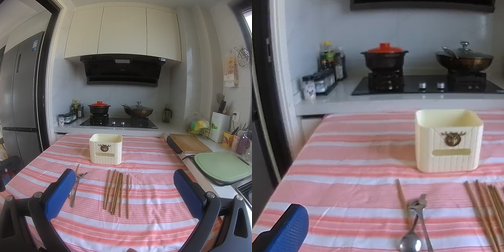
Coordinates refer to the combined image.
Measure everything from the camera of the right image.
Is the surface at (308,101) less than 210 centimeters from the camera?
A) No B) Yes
B

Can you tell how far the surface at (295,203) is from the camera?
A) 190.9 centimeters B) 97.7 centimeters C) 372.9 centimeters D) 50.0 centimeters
D

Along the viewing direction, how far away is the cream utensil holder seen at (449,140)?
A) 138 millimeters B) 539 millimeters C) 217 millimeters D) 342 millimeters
B

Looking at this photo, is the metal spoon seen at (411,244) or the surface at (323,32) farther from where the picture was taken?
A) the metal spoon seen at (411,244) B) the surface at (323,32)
B

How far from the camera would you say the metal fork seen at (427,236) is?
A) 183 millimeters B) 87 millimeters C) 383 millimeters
C

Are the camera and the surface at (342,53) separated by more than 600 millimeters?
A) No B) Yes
B

